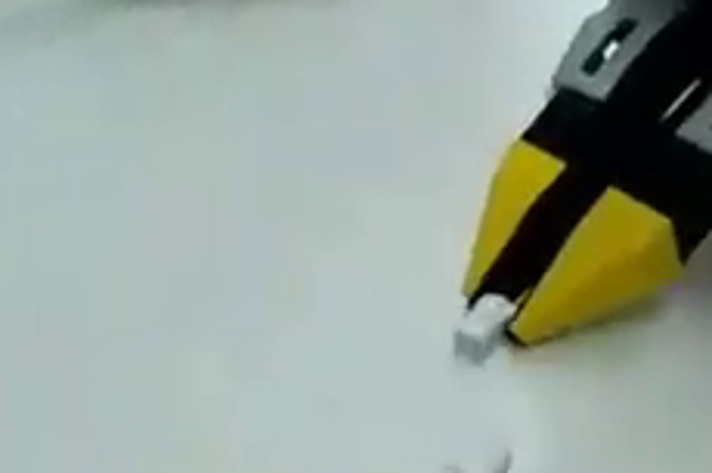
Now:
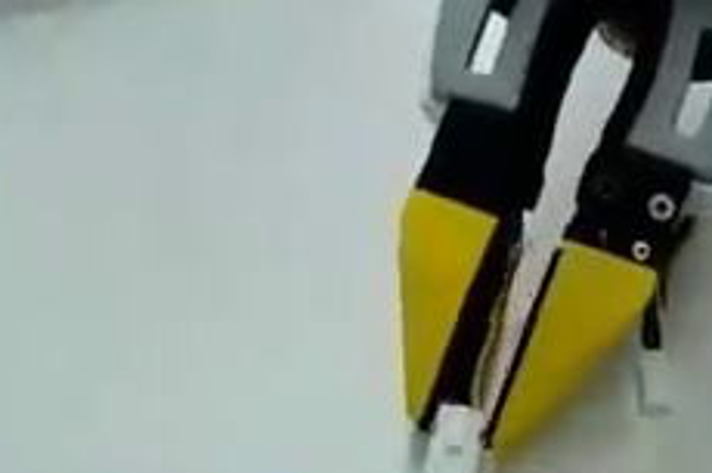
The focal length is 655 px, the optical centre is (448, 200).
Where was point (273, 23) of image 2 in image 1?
[406, 48]
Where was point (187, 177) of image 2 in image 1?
[313, 166]
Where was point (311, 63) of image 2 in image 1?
[442, 87]
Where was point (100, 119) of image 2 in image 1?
[227, 103]
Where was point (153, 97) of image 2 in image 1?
[283, 93]
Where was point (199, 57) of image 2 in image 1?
[331, 66]
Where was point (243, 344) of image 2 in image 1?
[355, 319]
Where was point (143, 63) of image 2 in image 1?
[275, 63]
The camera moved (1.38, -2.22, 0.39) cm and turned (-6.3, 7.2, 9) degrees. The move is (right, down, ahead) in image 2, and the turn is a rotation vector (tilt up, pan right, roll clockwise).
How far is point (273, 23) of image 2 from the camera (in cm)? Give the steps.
Match in image 1: (406, 48)
Lens distortion: too large to triangulate
Depth by eye ≈ 39.8 cm
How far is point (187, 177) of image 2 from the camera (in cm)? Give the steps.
Match in image 1: (313, 166)
Lens distortion: too large to triangulate
Depth by eye ≈ 25.3 cm
